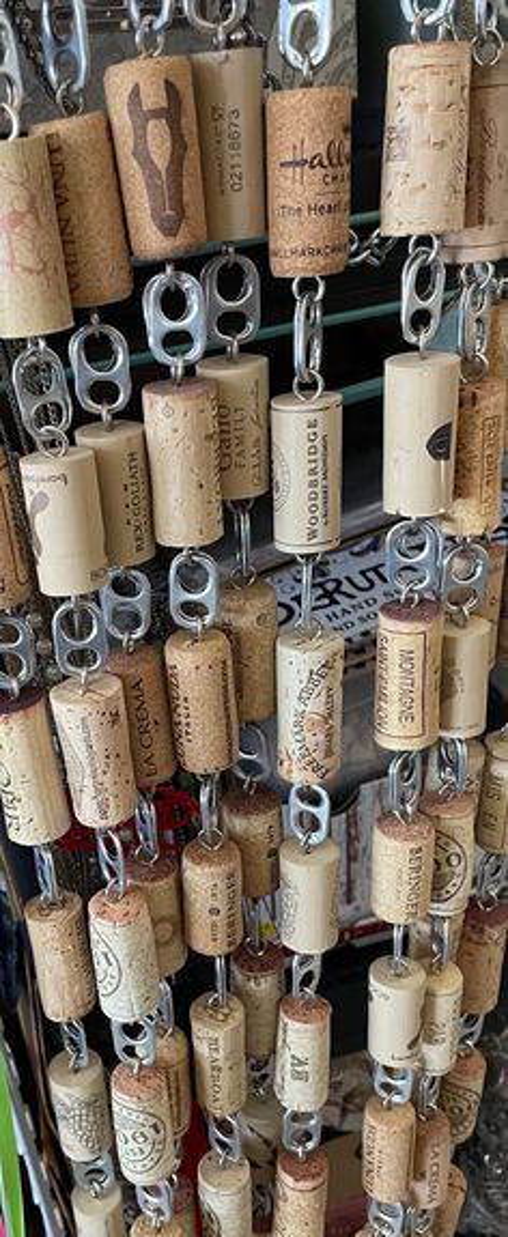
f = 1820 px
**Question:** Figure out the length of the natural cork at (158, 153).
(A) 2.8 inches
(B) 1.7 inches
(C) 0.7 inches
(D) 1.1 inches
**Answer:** (B)

